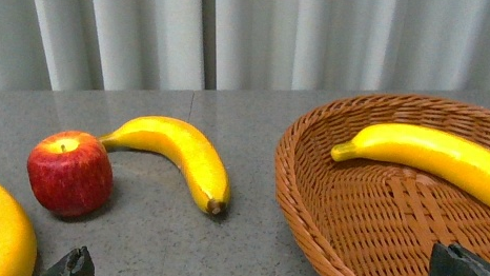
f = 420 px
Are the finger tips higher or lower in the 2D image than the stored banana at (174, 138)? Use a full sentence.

In the 2D image, the finger tips appear lower than the stored banana at (174, 138).

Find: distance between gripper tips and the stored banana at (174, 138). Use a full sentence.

The distance from the fingertips to the stored banana at (174, 138) is 330mm.

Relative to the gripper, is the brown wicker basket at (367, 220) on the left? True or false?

False.

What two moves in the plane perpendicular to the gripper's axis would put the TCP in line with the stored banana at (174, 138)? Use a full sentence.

The in-plane displacement from the gripper axis to the stored banana at (174, 138) amounts to 51mm to the left and 122mm down.

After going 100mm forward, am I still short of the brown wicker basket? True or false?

True.

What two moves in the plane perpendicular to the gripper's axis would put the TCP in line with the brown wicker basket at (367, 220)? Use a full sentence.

Aligning the claw with the brown wicker basket at (367, 220) in the gripper frame takes 115mm to the right and 141mm down.

